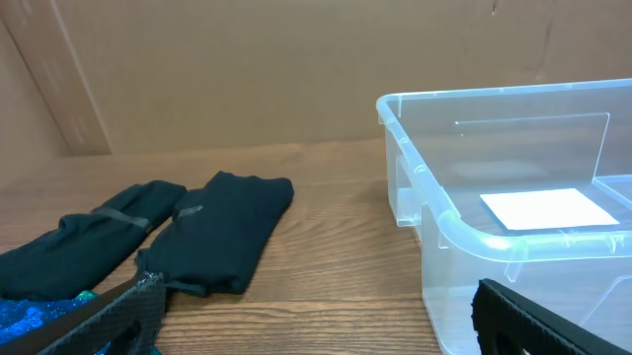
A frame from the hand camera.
[request] With the container at (538, 137) as the reference, is the dark cloth at (204, 250) to its left or right in the image?
[reply] left
[request] Is the dark cloth at (204, 250) down or up from the container at (538, 137), going by the image?
[reply] down
